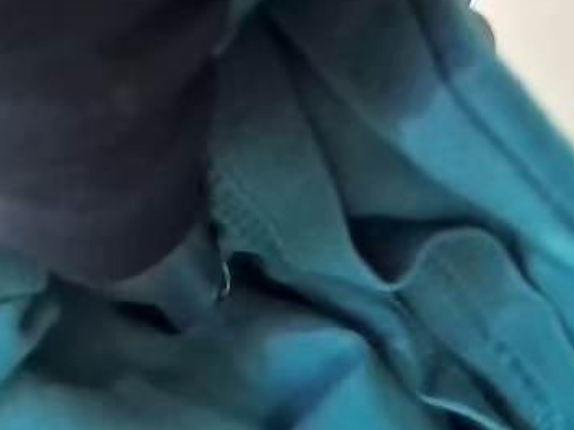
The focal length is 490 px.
<question>Is the separation between the spot at pixel (25,251) and the camera under 110 mm?</question>
<answer>Yes</answer>
<question>Is the spot at pixel (473,83) farther from the camera than the spot at pixel (305,342), or is it the other way around?</question>
<answer>The spot at pixel (305,342)</answer>
<question>What's the distance from my viewpoint to the spot at pixel (20,48)? Roughly is fine.</question>
<answer>41 mm</answer>
<question>what depth is the spot at pixel (486,158) at
Roughly is fine.</question>
<answer>67 mm</answer>
<question>Let me know the depth of the spot at pixel (503,166). Roughly is fine.</question>
<answer>68 mm</answer>
<question>please estimate depth for the spot at pixel (566,201)
Roughly is fine.</question>
<answer>68 mm</answer>
<question>So how far is the spot at pixel (473,83) from the spot at pixel (486,158)? Roughly is fine.</question>
<answer>11 mm</answer>
